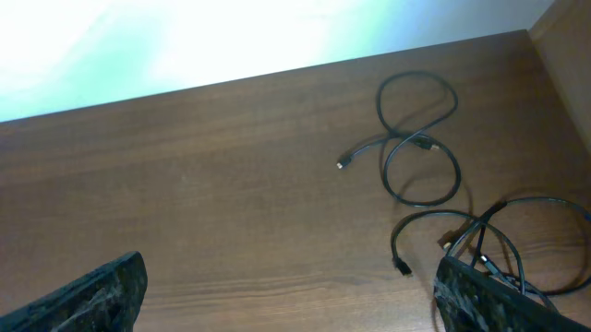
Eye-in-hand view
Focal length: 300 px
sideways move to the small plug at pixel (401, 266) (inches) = right by 6.7
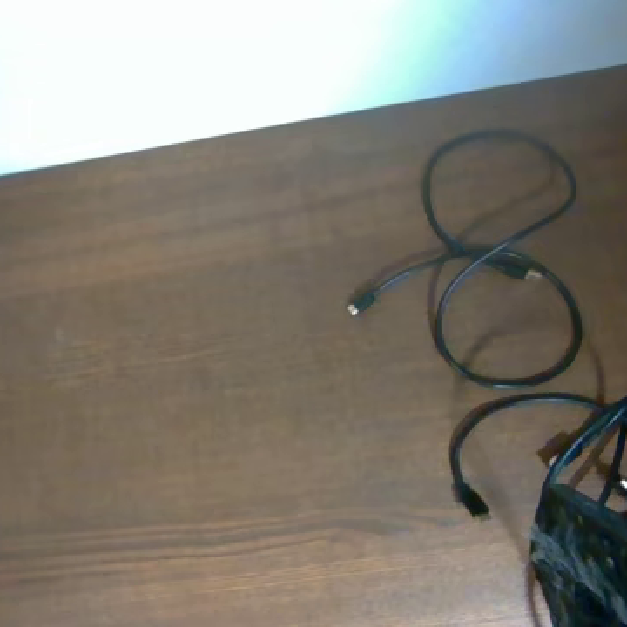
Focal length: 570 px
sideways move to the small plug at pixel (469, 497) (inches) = right by 6.7
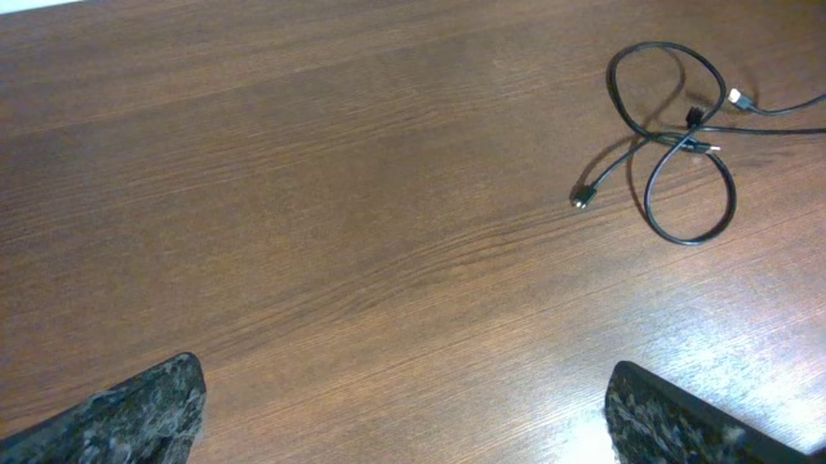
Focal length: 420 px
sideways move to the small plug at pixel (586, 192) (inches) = right by 7.8
